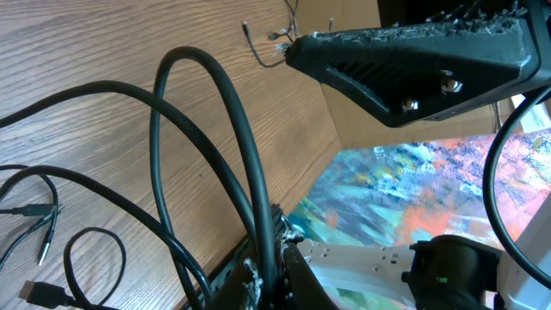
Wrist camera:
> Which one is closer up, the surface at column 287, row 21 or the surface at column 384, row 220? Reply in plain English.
The surface at column 287, row 21, I think.
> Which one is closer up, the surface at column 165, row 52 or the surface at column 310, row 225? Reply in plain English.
The surface at column 165, row 52, I think.
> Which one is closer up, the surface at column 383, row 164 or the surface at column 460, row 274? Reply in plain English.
The surface at column 460, row 274, I think.
